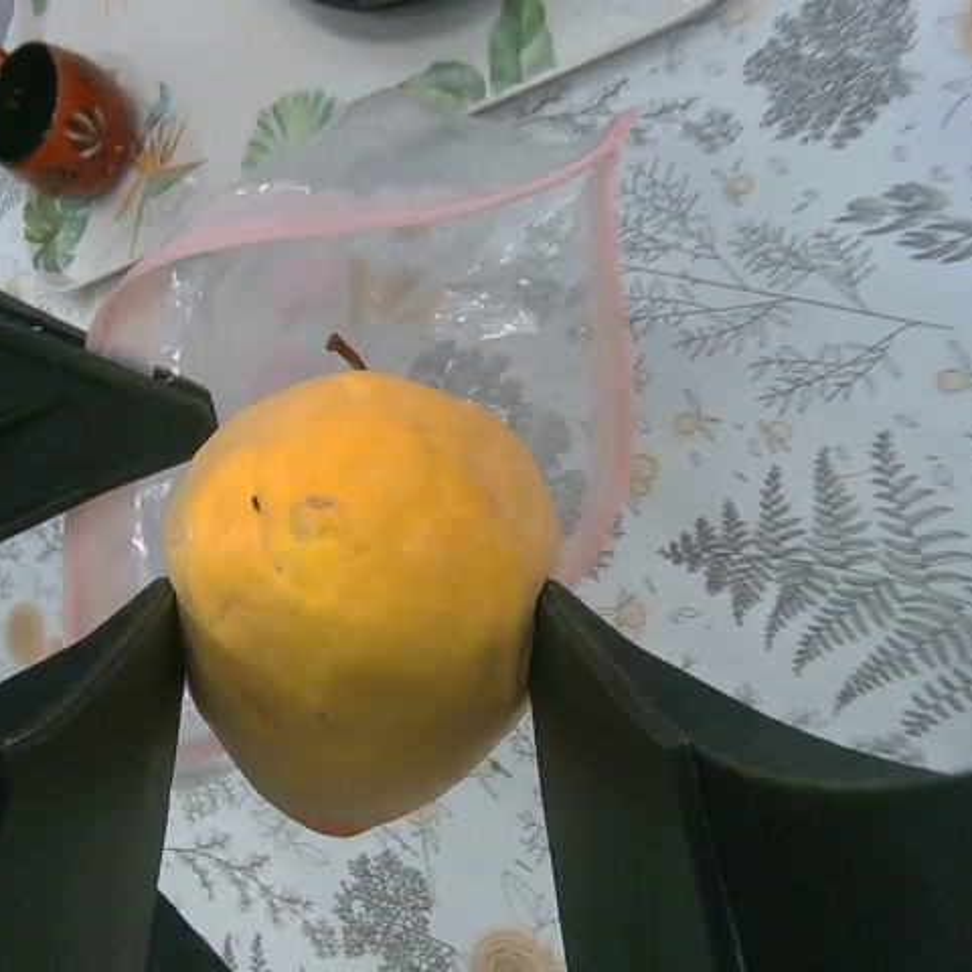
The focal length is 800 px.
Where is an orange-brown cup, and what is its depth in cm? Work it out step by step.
Pixel: (57, 122)
Opposite edges: (57, 192), (62, 49)
Span in the image = √((62 - 57)² + (192 - 49)²) = 143 px
Physical span ≈ 7.7 cm
Distance from the camera = focal length · physical span / span in the image = 800 · 7.7 / 143 = 43.1 cm
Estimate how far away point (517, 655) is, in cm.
13.2
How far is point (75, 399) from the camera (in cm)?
17.3
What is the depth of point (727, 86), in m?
0.319
